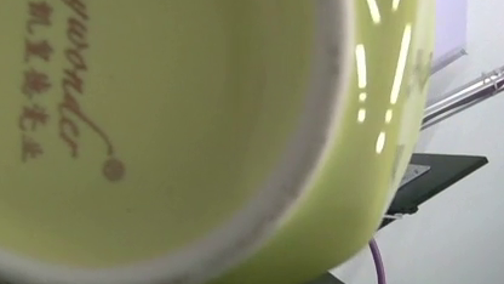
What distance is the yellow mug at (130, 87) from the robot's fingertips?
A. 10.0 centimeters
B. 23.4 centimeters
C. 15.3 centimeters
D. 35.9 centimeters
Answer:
A
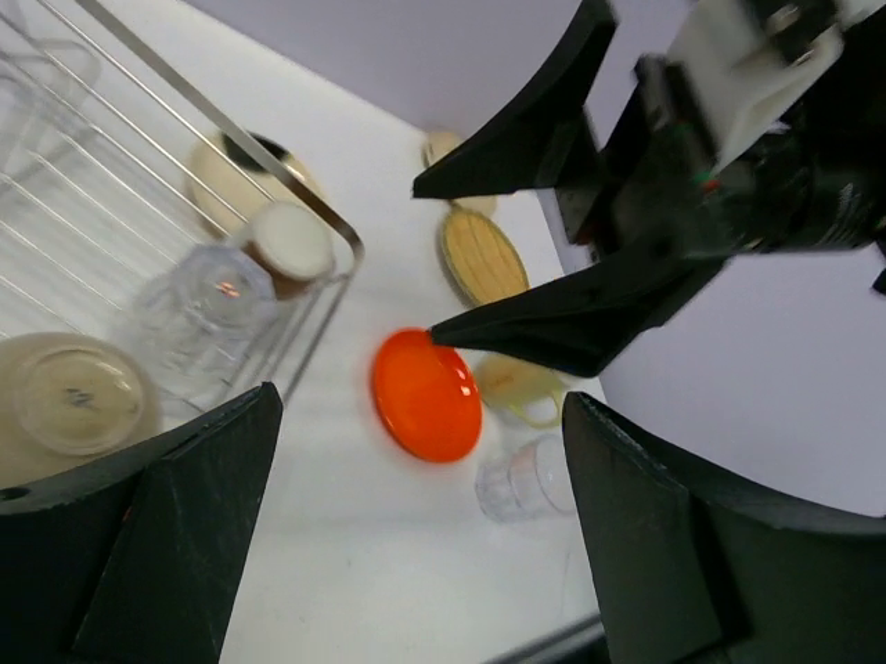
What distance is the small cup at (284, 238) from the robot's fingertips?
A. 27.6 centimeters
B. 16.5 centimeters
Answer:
A
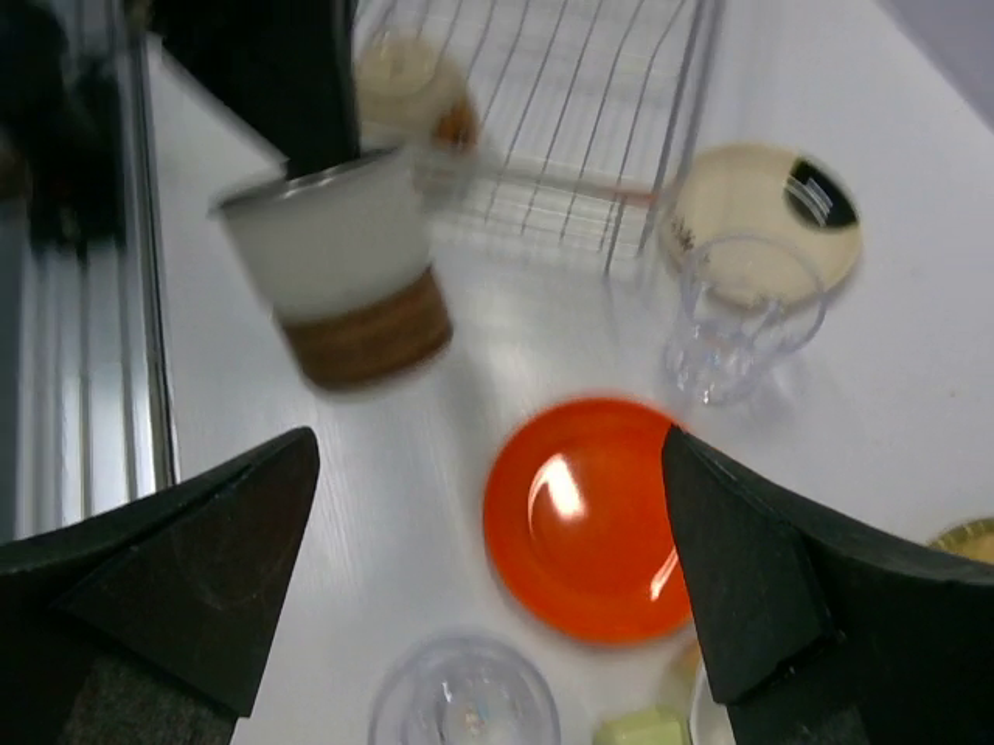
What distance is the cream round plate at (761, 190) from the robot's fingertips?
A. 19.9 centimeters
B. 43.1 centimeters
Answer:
B
